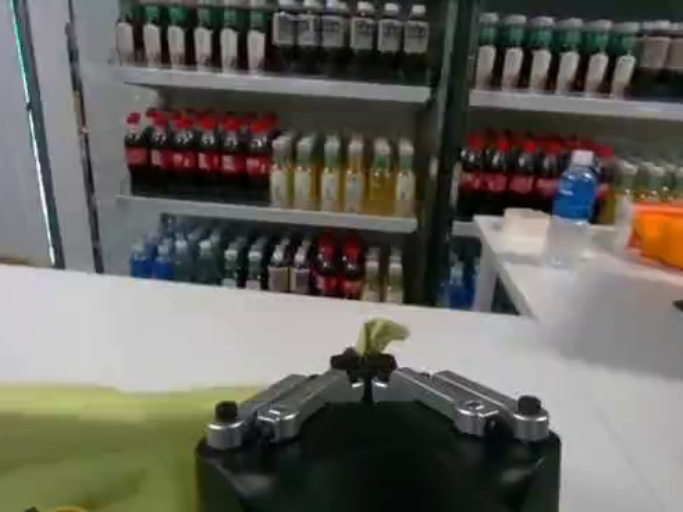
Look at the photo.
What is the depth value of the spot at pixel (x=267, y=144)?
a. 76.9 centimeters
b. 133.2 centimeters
b.
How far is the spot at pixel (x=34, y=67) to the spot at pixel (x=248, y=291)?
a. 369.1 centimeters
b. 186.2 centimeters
b.
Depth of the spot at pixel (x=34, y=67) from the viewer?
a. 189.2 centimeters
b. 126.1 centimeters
a.
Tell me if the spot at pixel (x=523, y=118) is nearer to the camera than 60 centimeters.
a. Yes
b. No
b.
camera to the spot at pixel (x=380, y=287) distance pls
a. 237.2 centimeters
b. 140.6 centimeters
b.
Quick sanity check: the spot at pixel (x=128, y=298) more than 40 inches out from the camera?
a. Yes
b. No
b.
